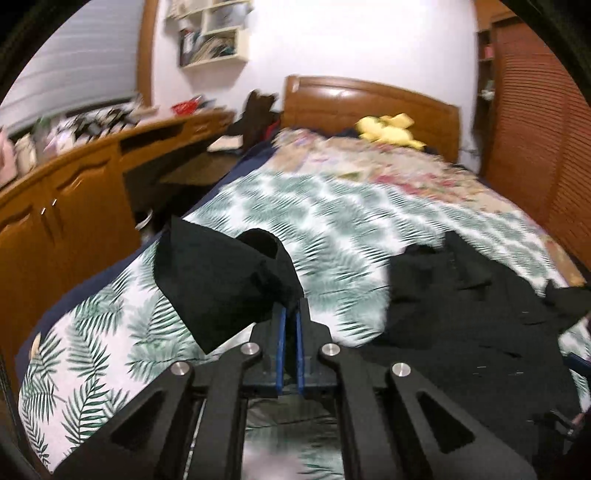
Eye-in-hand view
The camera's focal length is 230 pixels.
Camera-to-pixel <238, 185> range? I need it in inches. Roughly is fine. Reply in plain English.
Its depth is about 27 inches.
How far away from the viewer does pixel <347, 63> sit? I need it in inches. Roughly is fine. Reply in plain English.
Close to 51 inches.
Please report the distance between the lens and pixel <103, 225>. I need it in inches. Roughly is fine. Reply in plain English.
Around 25 inches.
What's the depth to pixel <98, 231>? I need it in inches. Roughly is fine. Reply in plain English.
Roughly 25 inches.
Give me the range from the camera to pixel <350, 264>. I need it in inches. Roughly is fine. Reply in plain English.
15 inches.
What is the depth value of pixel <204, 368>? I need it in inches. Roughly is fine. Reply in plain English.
I'd estimate 3 inches.
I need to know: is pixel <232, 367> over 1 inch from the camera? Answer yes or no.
yes
